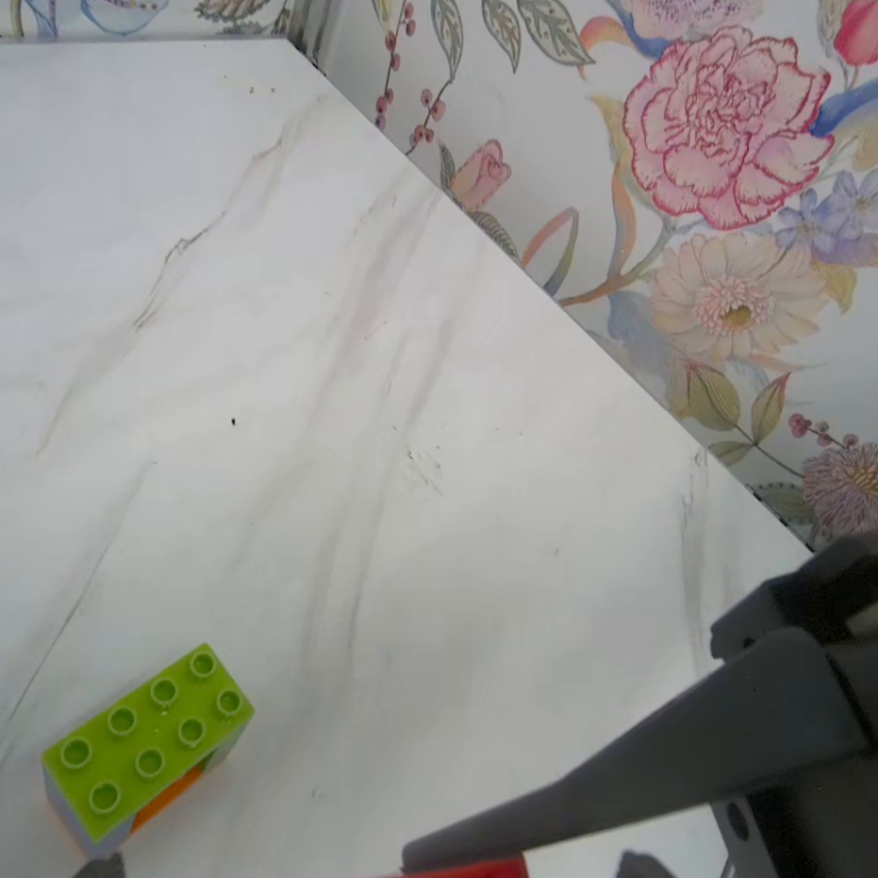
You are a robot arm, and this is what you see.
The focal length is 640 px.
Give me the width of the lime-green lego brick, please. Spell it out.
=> three centimetres
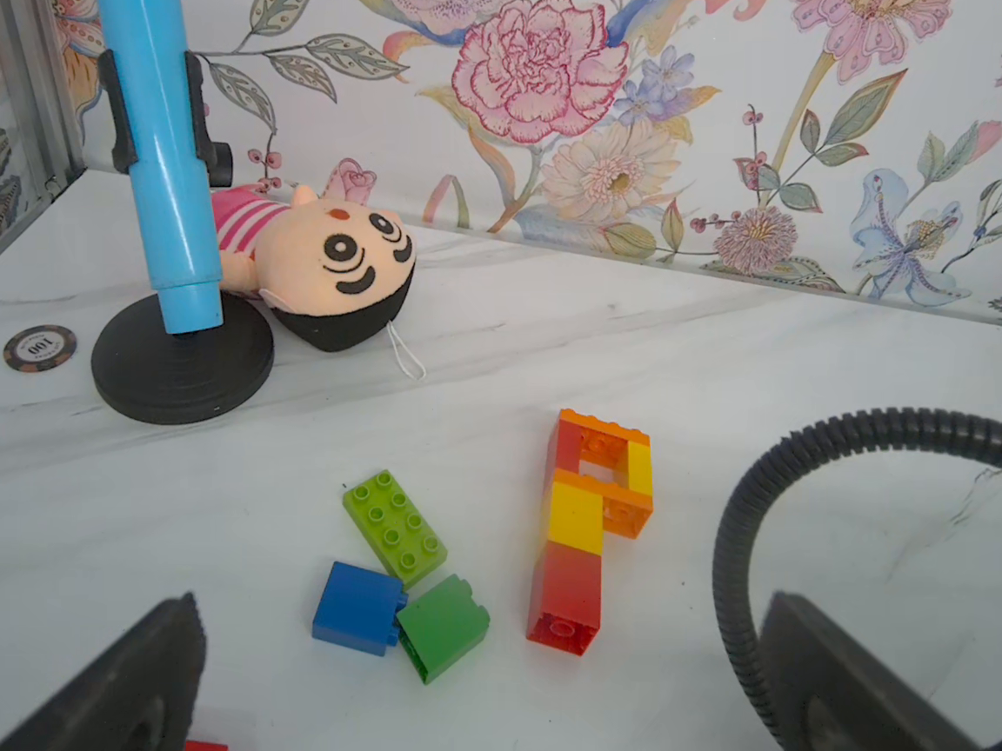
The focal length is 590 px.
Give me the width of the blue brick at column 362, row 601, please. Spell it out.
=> four centimetres
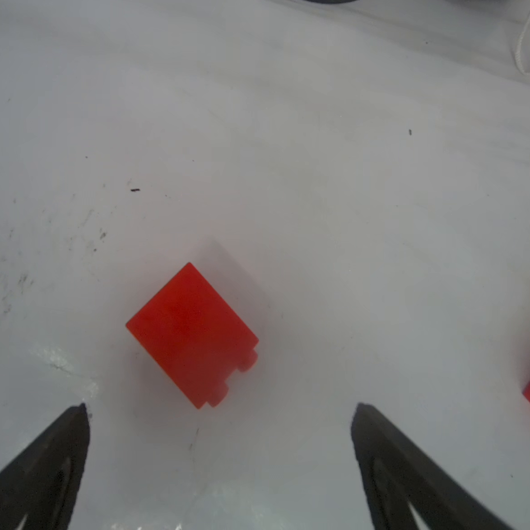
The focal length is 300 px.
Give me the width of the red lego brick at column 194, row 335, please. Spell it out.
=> four centimetres
